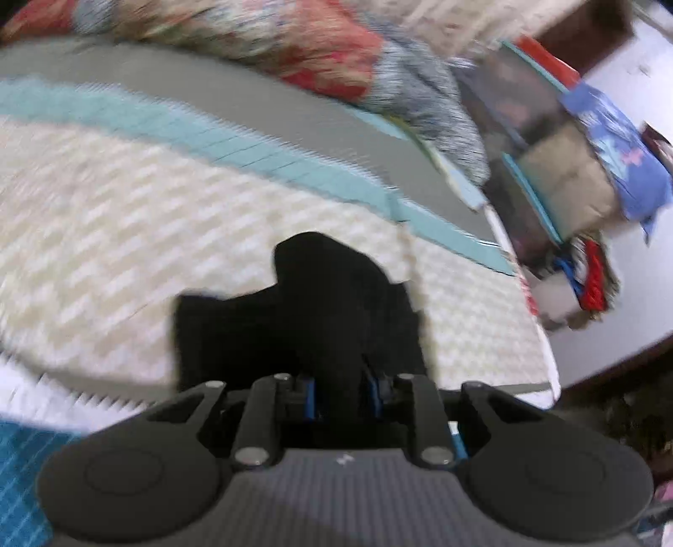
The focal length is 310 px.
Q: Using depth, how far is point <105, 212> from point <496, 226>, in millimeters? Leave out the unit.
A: 872
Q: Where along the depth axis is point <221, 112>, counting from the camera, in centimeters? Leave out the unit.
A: 36.7
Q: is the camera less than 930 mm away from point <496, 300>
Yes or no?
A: yes
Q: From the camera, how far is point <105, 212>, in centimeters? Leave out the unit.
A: 21.3
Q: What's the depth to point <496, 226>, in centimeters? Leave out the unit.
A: 79.6
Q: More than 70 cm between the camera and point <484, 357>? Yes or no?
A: no
